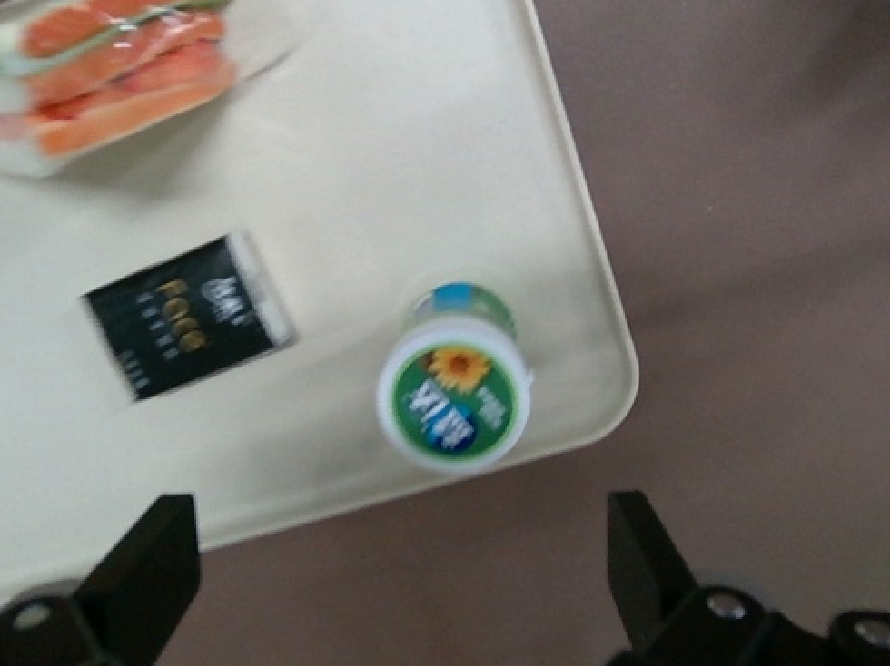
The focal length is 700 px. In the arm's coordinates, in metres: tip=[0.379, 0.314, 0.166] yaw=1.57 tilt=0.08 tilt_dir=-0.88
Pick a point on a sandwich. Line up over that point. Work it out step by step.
Sandwich: at (91, 66)
Spot straight below the gripper: (442, 363)
Offset right in the image ≈ -0.115 m
Offset up in the image ≈ 0.105 m
Image right, in the arm's axes = (cos(yaw), sin(yaw)) = (cos(1.57), sin(1.57)) = (0.001, 1.000)
Image up, in the arm's axes = (-sin(yaw), cos(yaw)) = (-1.000, 0.001)
Move = offset right · image right + offset up · image up = -0.115 · (0.001, 1.000) + 0.105 · (-1.000, 0.001) = (-0.105, -0.115) m
Goal = tip + move = (0.379, 0.314) + (-0.105, -0.115) = (0.274, 0.199) m
Distance to move = √((-0.105)² + (-0.115)²) = 0.156 m
Lined up already (within 0.02 m)? 0.156 ≥ 0.02, so no
